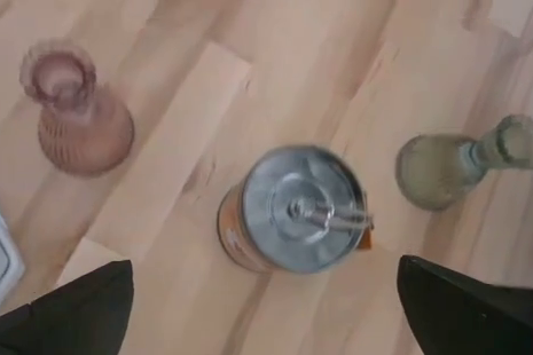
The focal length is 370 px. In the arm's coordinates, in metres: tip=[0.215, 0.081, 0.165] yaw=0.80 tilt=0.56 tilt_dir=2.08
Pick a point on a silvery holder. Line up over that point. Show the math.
Silvery holder: at (297, 220)
Spot straight below the gripper: (204, 273)
Error right in the picture ≈ 0.044 m
Error up in the picture ≈ 0.030 m
Picture right, in the arm's axes = (cos(yaw), sin(yaw)) = (cos(0.80), sin(0.80)) = (0.697, 0.717)
Picture up, in the arm's axes = (-sin(yaw), cos(yaw)) = (-0.717, 0.697)
Move = error right · picture right + error up · picture up = 0.044 · (0.697, 0.717) + 0.030 · (-0.717, 0.697) = (0.009, 0.052) m
New position = tip + move = (0.215, 0.081) + (0.009, 0.052) = (0.224, 0.133) m
Length of the move = √(0.009² + 0.052²) = 0.053 m
Already lined up (within 0.02 m)? 0.053 ≥ 0.02, so no
